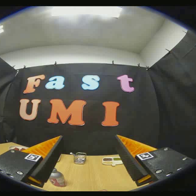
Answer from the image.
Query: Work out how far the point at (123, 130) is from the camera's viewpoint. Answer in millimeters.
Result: around 998 millimeters
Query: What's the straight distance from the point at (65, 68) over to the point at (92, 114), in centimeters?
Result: around 79 centimeters
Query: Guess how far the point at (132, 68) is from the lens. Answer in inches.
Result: around 53 inches
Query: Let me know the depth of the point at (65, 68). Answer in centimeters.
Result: around 123 centimeters
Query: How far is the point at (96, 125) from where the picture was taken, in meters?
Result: around 0.99 meters
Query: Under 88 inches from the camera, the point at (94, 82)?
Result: yep
